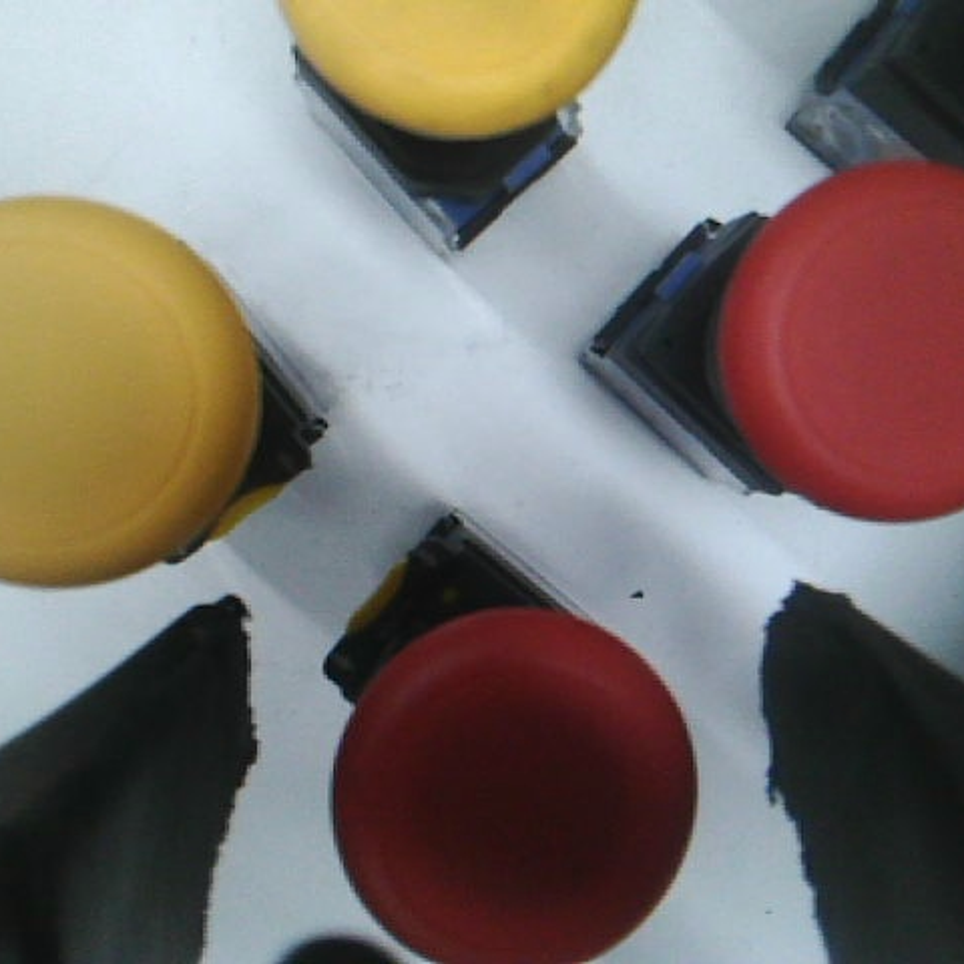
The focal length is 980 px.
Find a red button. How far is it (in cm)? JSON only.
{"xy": [898, 336], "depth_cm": 10.3}
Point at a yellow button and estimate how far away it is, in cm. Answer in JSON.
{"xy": [63, 366], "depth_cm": 9.4}
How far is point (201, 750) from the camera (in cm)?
10.1
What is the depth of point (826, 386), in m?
0.103
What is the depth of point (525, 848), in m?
0.102
